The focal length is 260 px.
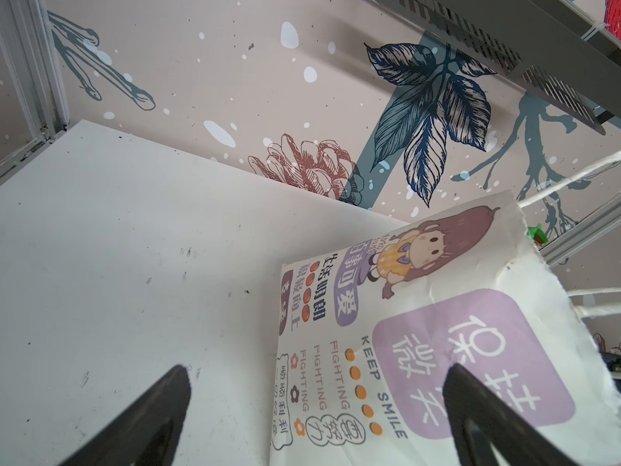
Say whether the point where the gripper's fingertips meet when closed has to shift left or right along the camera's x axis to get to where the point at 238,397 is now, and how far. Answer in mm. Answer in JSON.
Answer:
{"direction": "left", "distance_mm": 80}

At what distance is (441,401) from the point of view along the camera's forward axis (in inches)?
6.04

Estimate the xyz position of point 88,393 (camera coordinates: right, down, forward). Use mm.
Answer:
(-206, 139, 249)

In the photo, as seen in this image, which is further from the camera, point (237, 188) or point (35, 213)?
point (237, 188)

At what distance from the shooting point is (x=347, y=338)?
0.686 ft

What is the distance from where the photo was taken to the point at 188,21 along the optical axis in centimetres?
38.7

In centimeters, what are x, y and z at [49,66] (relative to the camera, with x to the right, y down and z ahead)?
(-40.7, -24.3, 40.9)

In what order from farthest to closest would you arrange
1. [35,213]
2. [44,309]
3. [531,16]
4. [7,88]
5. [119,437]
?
1. [7,88]
2. [35,213]
3. [44,309]
4. [531,16]
5. [119,437]

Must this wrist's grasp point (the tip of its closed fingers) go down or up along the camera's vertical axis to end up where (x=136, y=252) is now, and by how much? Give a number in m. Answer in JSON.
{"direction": "up", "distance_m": 0.025}

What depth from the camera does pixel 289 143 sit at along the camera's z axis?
0.526 m

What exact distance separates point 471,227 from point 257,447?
0.922 feet

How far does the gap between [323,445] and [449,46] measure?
542 millimetres

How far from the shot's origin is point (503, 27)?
0.264 m

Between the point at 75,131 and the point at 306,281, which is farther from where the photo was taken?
the point at 75,131

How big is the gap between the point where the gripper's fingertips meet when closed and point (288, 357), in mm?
174

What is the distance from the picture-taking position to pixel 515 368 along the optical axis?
14.0cm

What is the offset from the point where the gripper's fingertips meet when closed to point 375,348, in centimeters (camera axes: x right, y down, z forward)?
(4.5, 2.7, 9.0)

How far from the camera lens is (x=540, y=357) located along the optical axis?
137mm

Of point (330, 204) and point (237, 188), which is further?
point (330, 204)

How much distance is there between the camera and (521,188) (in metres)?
0.621

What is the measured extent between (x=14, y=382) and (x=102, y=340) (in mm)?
63

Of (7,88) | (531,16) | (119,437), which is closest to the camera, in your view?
(119,437)

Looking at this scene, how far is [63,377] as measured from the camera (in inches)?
9.82

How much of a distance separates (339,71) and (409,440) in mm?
471

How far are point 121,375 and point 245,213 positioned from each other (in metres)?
0.271

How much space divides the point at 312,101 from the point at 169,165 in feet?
0.914

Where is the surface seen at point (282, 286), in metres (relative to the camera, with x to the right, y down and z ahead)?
(-0.034, 0.061, 0.323)
